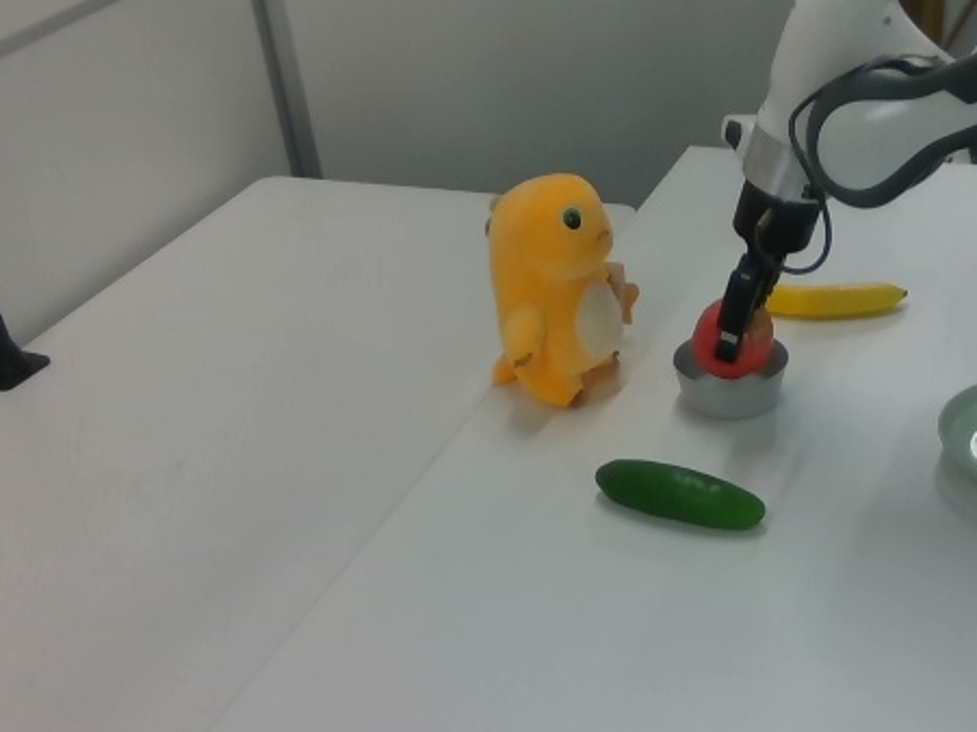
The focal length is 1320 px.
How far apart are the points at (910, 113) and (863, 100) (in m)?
0.04
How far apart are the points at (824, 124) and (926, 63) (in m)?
0.12
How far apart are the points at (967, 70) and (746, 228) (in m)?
0.28
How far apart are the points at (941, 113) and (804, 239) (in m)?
0.24
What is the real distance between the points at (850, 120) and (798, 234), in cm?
19.6
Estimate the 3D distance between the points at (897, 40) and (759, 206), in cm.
18.6
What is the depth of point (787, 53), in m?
1.11
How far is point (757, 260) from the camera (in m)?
1.22
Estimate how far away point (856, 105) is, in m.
1.01
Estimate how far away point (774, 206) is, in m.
1.20
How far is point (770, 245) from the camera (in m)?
1.20
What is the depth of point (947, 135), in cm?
99.3
